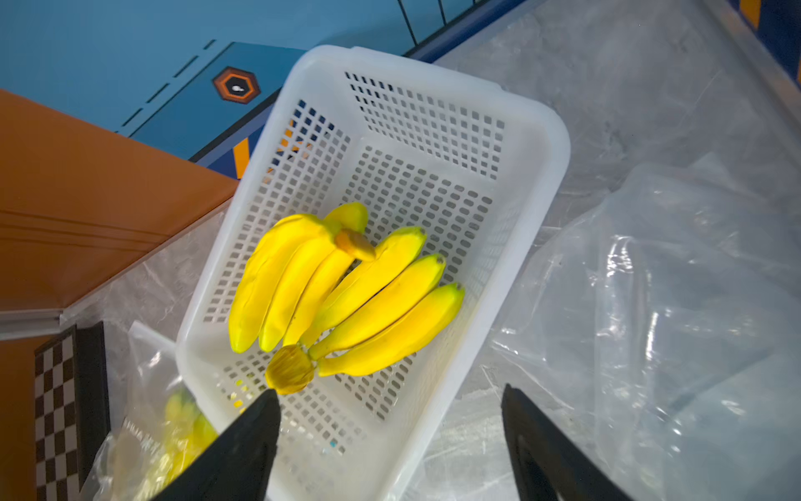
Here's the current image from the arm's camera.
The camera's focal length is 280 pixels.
Q: What's the end-to-end length of the banana at pixel (407, 289) in centimeters?
A: It's about 13.3 cm long.
Q: What is the distance between the camera and the banana at pixel (407, 289) in centimeters?
A: It's 25.2 cm away.
Q: What does the banana at pixel (407, 289) measure across in centimeters?
A: Around 2.7 cm across.
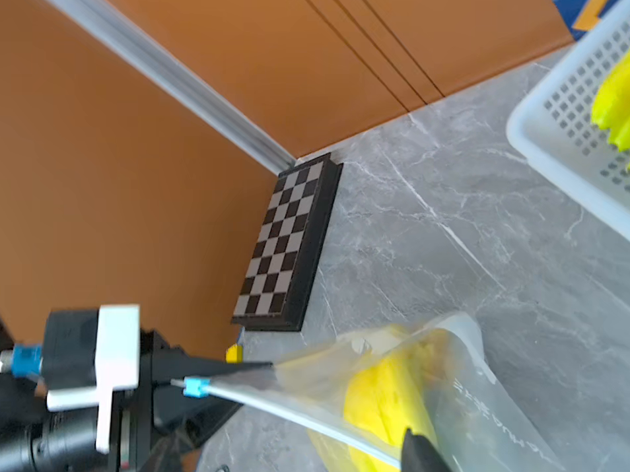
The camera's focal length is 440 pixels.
Q: What's the end-to-end length of the checkerboard in centimeters?
A: It's about 31.6 cm long.
Q: What is the distance between the camera and the checkerboard in centimeters?
A: It's 76.2 cm away.
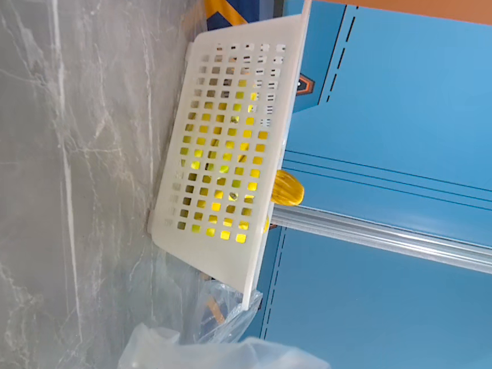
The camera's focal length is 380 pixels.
Q: What's the end-to-end length of the white basket in centimeters?
A: It's about 21.2 cm long.
Q: What is the distance between the camera and the white basket in centimeters?
A: It's 33.1 cm away.
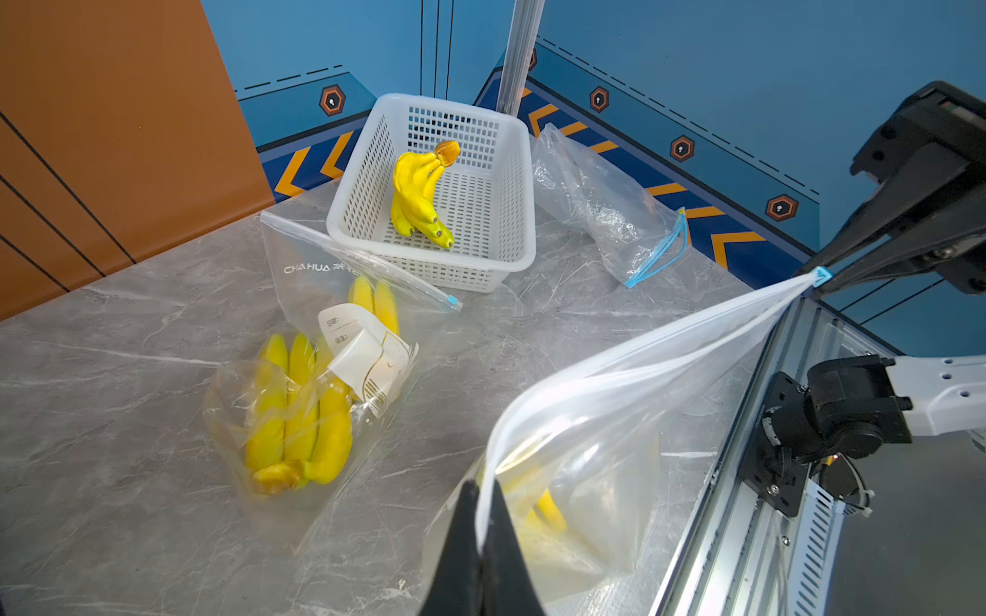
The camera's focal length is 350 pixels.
Q: What's the end-to-end length of the paper label at pixel (375, 358) in centimeters?
A: It's about 9.2 cm long.
Q: What is the distance between the camera and the paper label at pixel (375, 358) in centimeters?
A: It's 31.5 cm away.
